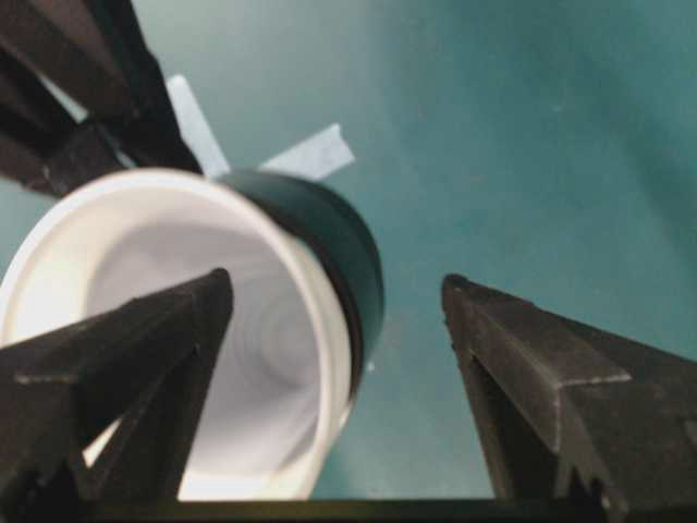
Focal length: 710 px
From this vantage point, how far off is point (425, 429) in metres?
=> 0.316 m from the camera.
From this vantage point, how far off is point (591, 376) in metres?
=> 0.089 m from the camera.
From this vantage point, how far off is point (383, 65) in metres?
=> 0.308 m from the camera.
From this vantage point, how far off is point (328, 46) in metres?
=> 0.311 m from the camera.
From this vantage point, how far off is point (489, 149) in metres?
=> 0.303 m from the camera.
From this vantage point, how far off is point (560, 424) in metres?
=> 0.087 m from the camera.
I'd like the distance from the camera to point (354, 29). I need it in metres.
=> 0.308 m.
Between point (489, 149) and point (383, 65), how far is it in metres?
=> Approximately 0.059 m.
